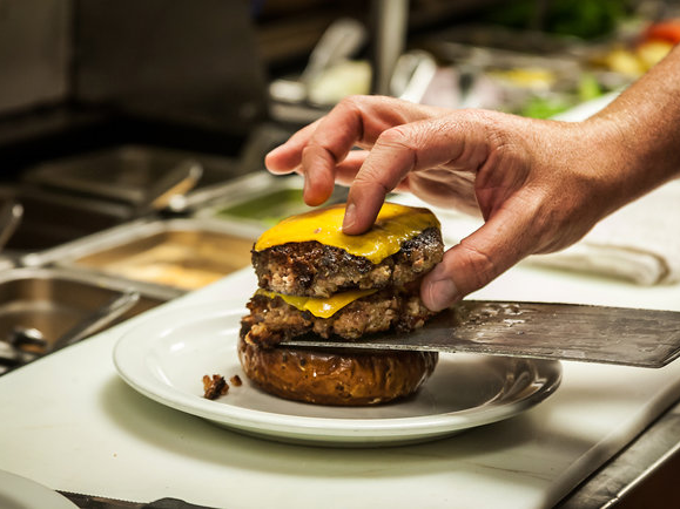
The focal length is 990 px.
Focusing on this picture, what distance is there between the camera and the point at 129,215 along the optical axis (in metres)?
2.84

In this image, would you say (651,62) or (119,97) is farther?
(651,62)

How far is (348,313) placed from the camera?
126cm

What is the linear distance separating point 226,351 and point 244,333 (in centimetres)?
16

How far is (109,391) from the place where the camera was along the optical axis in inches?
55.1

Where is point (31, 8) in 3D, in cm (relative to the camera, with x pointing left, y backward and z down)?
(96, -311, -77)

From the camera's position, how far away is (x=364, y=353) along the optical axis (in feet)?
4.18

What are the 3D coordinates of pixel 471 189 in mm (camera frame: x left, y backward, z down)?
(-216, -1629, -107)

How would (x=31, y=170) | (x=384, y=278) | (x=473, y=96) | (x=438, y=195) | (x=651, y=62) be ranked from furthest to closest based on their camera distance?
(x=651, y=62)
(x=473, y=96)
(x=31, y=170)
(x=438, y=195)
(x=384, y=278)

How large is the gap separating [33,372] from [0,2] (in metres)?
1.90

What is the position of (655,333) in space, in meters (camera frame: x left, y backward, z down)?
(-0.39, -1.23, 0.10)

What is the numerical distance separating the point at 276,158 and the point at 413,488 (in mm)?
616

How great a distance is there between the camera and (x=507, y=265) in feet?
4.49

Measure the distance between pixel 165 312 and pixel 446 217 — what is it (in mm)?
874

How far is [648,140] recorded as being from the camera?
1.59 meters

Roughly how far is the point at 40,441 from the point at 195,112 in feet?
8.87

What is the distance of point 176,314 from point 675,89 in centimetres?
89

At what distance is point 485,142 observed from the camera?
1376 mm

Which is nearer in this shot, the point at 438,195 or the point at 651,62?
the point at 438,195

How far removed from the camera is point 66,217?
2.94m

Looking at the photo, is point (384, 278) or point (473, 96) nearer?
point (384, 278)

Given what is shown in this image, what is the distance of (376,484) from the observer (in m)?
1.15

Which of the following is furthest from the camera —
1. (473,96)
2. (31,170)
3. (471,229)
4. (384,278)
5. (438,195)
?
(473,96)
